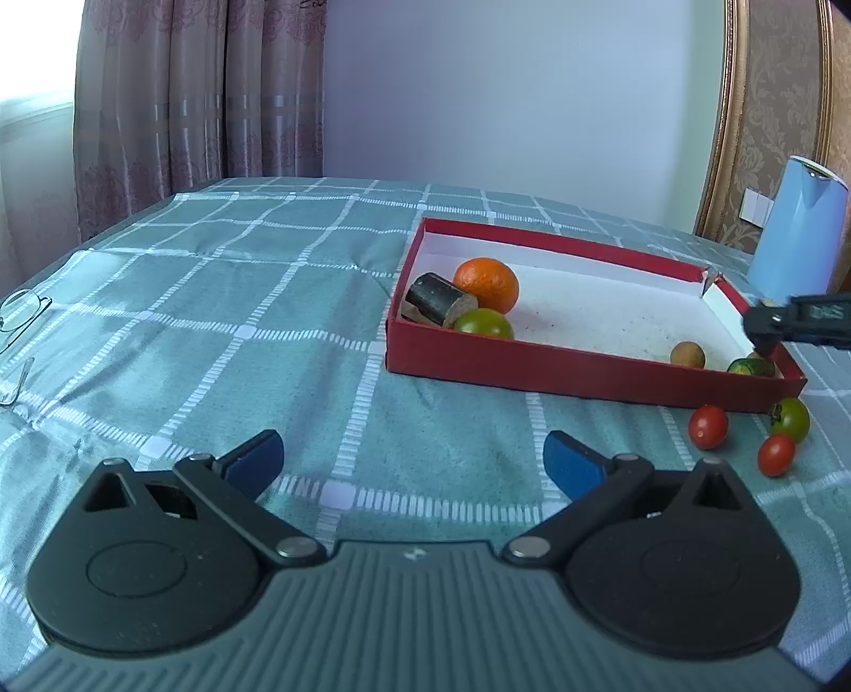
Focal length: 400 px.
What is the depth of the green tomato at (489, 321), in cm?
22.3
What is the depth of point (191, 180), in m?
0.74
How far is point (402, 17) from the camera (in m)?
0.91
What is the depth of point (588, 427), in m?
0.19
